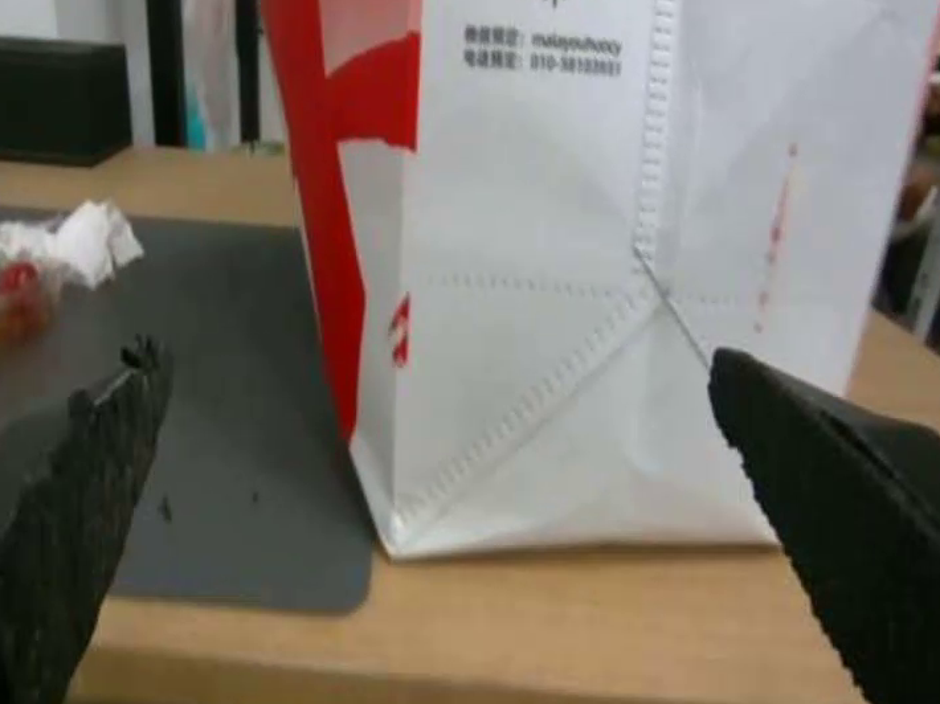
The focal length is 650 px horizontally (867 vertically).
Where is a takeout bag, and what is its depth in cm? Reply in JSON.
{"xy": [601, 122], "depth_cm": 24.4}
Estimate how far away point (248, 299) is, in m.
0.499
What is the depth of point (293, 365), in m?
0.435
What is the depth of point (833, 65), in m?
0.244
